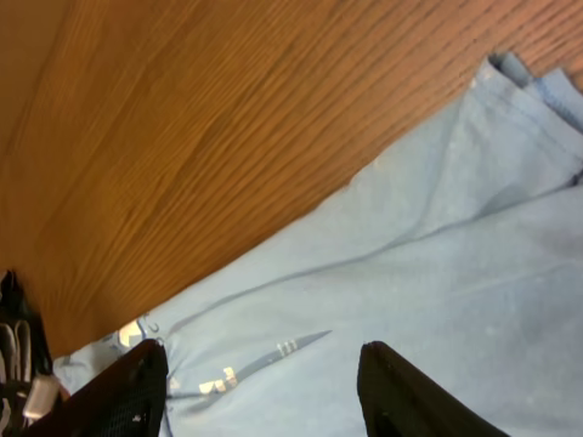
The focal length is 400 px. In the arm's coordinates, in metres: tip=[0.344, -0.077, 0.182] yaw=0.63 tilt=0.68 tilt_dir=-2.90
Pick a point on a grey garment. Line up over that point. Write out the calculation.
Grey garment: pixel (498, 287)
Going straight down, the gripper lands at: (445, 227)
Offset right in the picture: about 0.033 m
Offset up in the picture: about -0.031 m
Picture right, in the arm's axes = (cos(yaw), sin(yaw)) = (cos(0.63), sin(0.63)) = (0.808, 0.589)
Picture up, in the arm's axes = (-sin(yaw), cos(yaw)) = (-0.589, 0.808)
Move = offset right * picture right + offset up * picture up = 0.033 * (0.808, 0.589) + (-0.031) * (-0.589, 0.808) = (0.045, -0.006) m
Target = tip + move = (0.344, -0.077) + (0.045, -0.006) = (0.389, -0.083) m
Distance to move = sqrt(0.045^2 + (-0.006)^2) = 0.045 m
Lined up before the move (within 0.02 m)? 0.045 >= 0.02, so no
